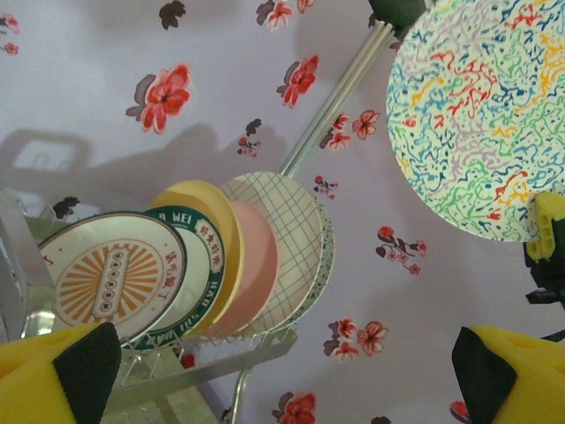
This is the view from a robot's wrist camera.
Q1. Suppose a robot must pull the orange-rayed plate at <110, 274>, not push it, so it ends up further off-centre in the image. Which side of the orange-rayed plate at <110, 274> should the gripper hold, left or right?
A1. left

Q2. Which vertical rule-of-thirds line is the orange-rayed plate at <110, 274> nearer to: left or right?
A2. left

